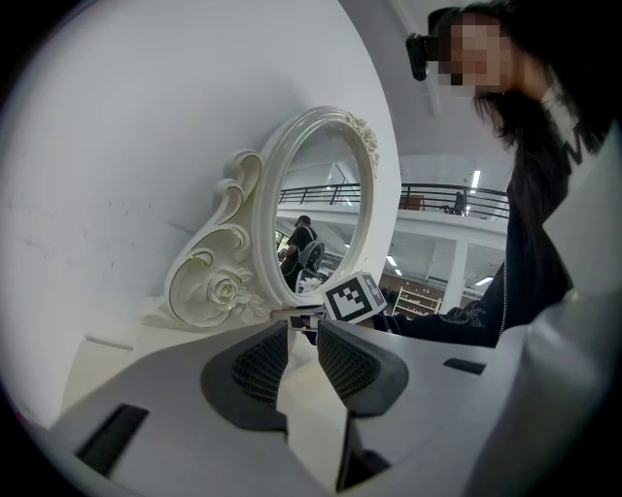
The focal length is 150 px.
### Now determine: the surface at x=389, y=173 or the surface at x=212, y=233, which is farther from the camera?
surface at x=389, y=173

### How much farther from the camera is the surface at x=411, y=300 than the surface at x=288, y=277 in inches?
160.4

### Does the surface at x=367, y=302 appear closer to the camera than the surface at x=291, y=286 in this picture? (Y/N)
Y

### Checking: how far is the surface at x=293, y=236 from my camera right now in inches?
14.1

